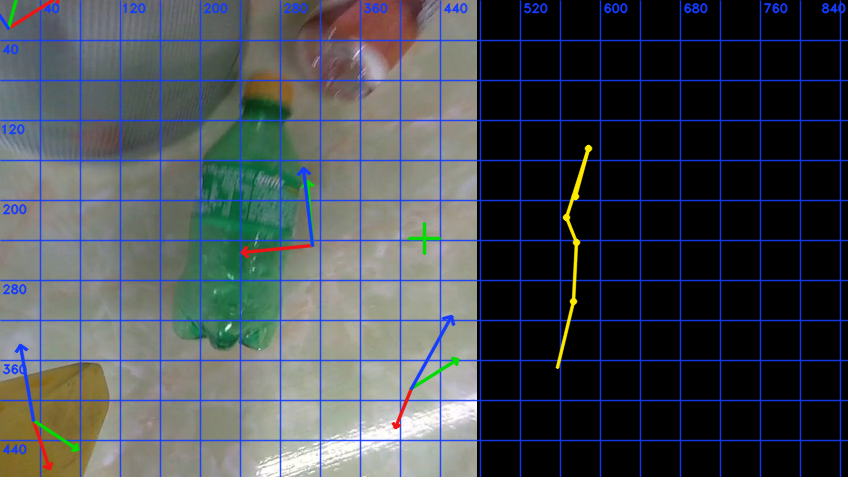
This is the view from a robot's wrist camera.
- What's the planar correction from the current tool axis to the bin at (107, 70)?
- 85 mm to the left and 54 mm up
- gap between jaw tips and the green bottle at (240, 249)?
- 117 mm
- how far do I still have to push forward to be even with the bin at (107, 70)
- 113 mm
